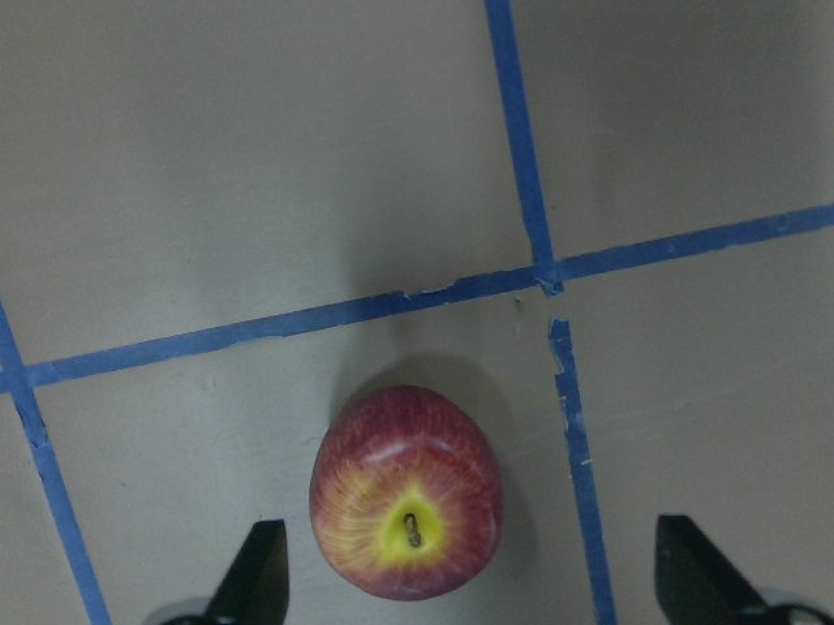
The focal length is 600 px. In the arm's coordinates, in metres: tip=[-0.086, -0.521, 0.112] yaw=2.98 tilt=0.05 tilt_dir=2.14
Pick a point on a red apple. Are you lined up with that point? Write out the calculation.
Red apple: at (407, 513)
Going straight down, the gripper lands at: (452, 458)
Gap right in the picture ≈ -0.017 m
Gap up in the picture ≈ -0.021 m
Picture right, in the arm's axes = (cos(yaw), sin(yaw)) = (cos(2.98), sin(2.98)) = (-0.987, 0.161)
Picture up, in the arm's axes = (-sin(yaw), cos(yaw)) = (-0.161, -0.987)
Move = gap right × picture right + gap up × picture up = -0.017 × (-0.987, 0.161) + (-0.021) × (-0.161, -0.987) = (0.020, 0.018) m
Target = tip + move = (-0.086, -0.521) + (0.020, 0.018) = (-0.066, -0.503) m
Length of the move = √(0.020² + 0.018²) = 0.027 m
Lined up (within 0.02 m)? 0.027 ≥ 0.02, so no
